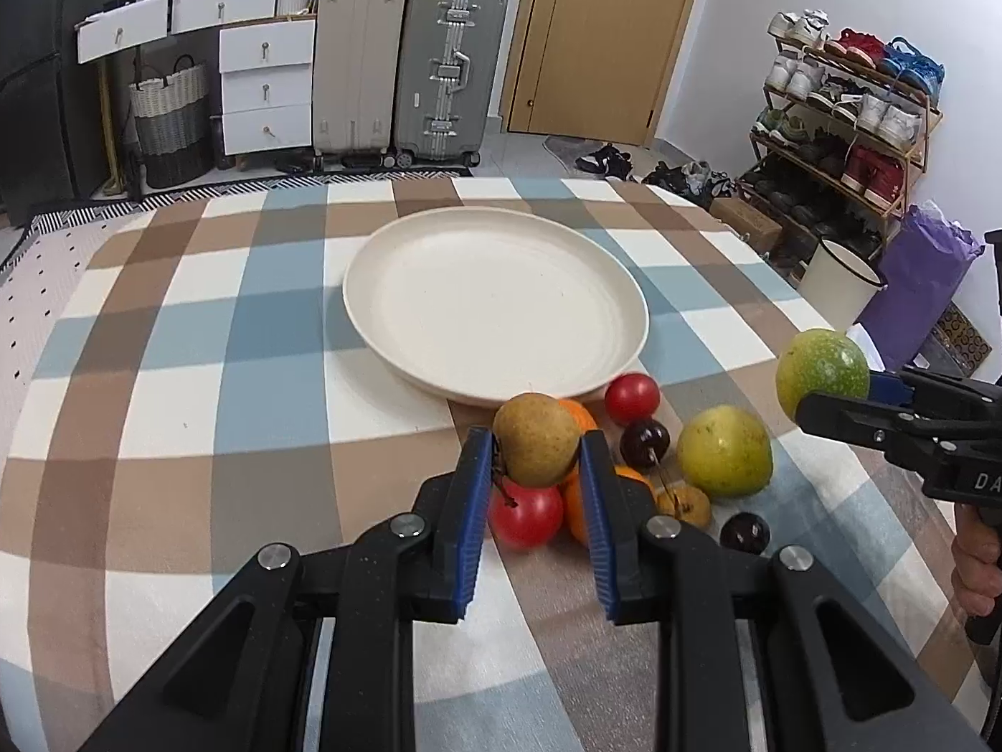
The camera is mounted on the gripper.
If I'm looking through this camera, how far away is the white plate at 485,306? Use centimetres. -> It's 29.9 cm away.
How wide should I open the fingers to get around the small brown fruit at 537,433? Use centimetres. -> About 2.3 cm, judging by the image.
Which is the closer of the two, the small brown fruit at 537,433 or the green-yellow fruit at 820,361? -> The small brown fruit is nearer.
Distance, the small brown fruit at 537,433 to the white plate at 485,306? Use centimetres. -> About 19.0 cm.
